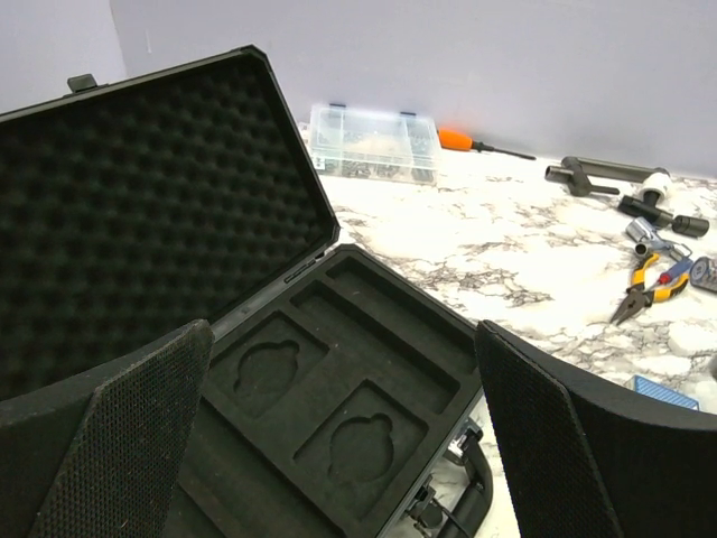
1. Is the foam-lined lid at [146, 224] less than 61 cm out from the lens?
Yes.
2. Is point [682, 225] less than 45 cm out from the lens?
No.
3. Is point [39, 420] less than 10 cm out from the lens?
Yes.
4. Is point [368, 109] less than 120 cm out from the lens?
Yes.
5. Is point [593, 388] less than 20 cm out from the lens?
Yes.
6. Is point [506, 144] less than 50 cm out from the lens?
No.
